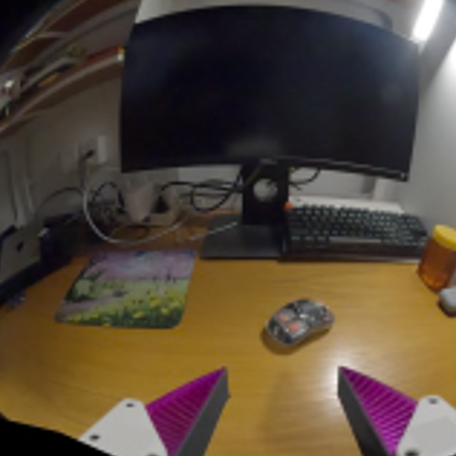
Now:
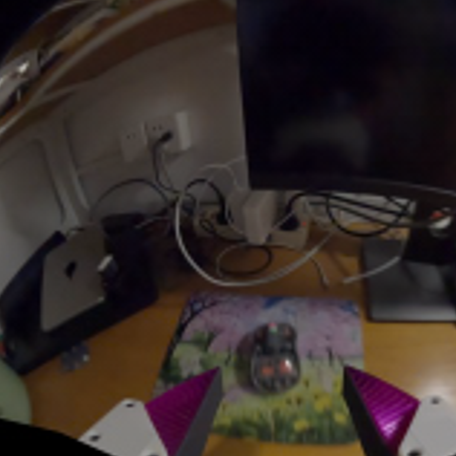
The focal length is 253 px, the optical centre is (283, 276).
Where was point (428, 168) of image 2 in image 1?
[217, 143]
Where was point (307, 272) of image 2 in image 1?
[168, 237]
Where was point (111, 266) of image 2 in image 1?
[46, 235]
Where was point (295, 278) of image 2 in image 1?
[159, 241]
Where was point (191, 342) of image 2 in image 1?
[87, 278]
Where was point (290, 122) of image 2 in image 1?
[140, 132]
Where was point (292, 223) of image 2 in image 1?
[163, 207]
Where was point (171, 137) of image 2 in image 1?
[93, 153]
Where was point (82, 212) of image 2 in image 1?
[28, 214]
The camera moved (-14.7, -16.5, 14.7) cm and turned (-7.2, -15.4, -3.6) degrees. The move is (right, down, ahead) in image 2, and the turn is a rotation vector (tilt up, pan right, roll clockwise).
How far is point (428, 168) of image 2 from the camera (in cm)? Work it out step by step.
Same point in image 1: (217, 143)
Lens distortion: too large to triangulate
Estimated depth ≈ 21.2 cm
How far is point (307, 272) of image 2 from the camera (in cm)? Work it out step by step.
Same point in image 1: (168, 237)
Lens distortion: too large to triangulate
Estimated depth ≈ 42.3 cm
